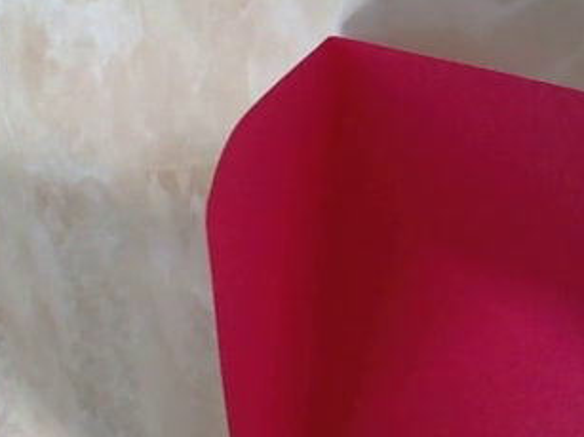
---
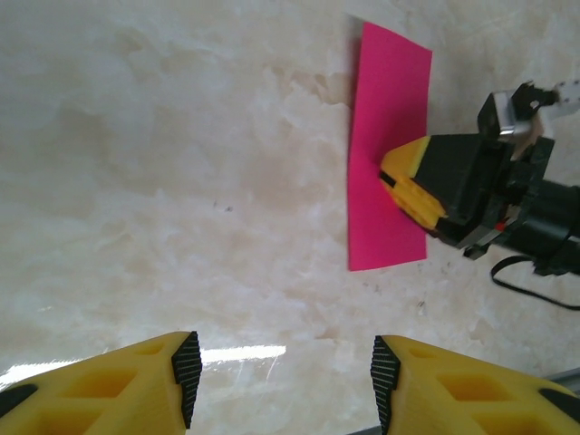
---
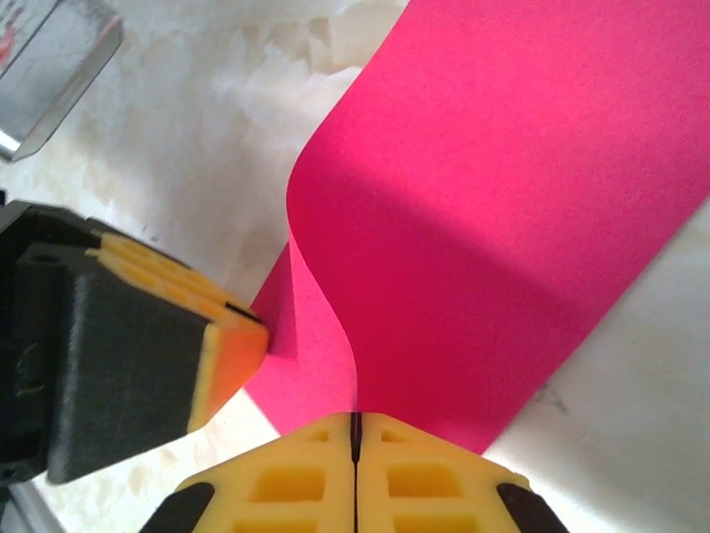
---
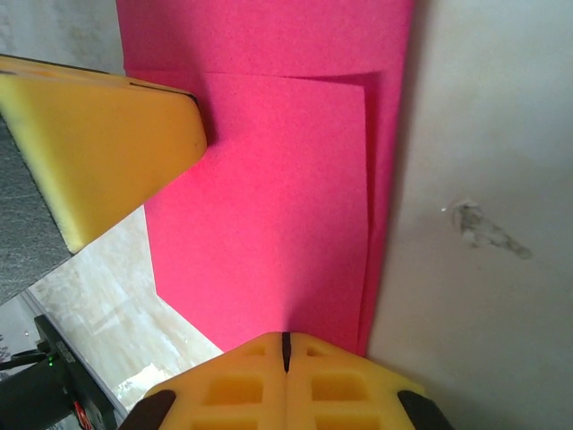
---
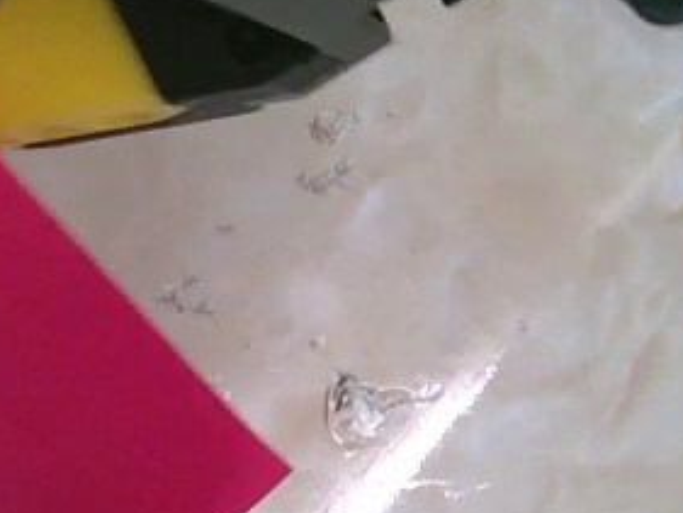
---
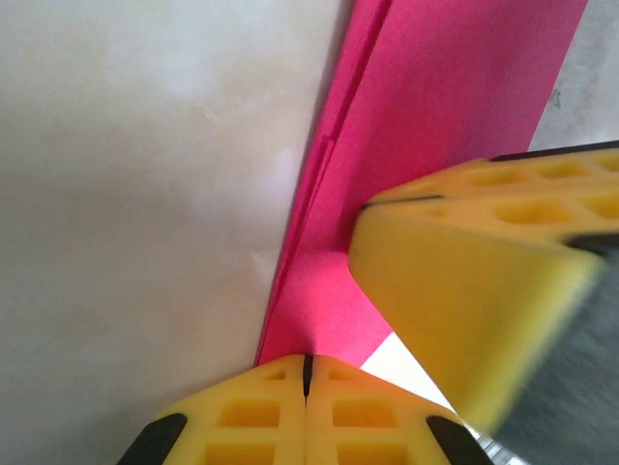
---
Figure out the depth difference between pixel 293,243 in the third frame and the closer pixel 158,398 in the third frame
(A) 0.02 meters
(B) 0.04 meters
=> B
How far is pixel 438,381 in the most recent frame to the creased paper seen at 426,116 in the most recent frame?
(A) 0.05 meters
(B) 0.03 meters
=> A
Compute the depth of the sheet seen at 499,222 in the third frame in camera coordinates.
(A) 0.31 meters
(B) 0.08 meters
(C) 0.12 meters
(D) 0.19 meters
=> C
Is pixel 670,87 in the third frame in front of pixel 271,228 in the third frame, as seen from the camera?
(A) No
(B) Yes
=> B
